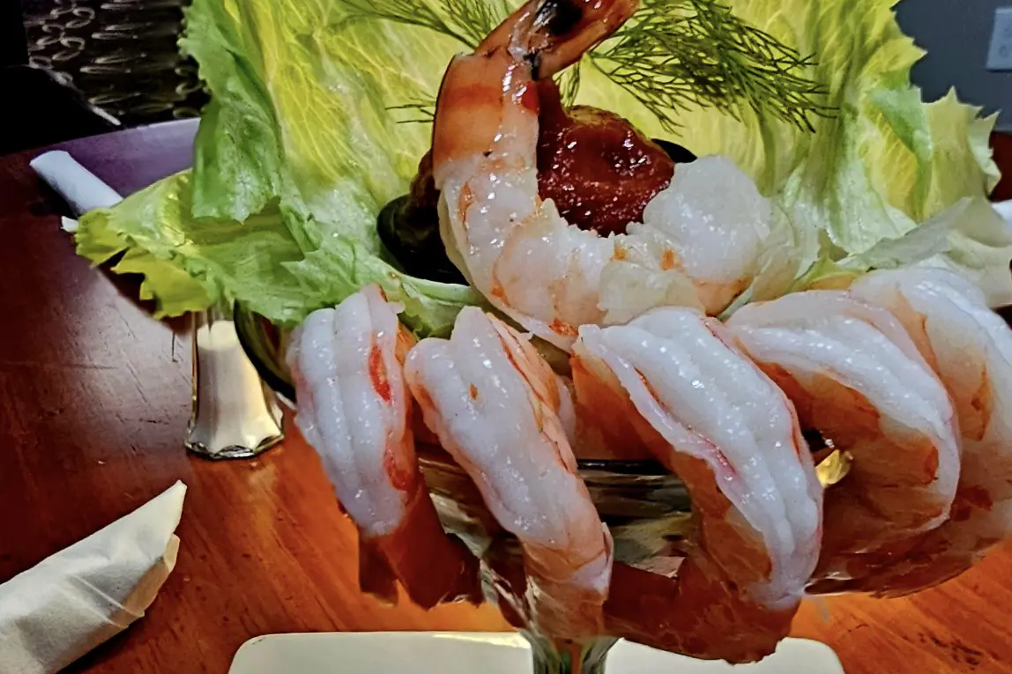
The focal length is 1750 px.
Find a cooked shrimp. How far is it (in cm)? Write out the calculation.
Location: (532, 227)
Endpoints: (470, 55), (708, 310)
Span in the image = √((708 − 470)² + (310 − 55)²) = 349 px
True span ≈ 7.4 cm
Distance from the camera = focal length × true span ÷ span in the image = 1750 × 7.4 ÷ 349 = 37.1 cm
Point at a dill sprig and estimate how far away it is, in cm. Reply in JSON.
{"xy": [640, 56], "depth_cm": 44.1}
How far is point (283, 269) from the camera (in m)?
0.390
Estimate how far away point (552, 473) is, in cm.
31.4
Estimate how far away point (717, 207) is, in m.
0.371
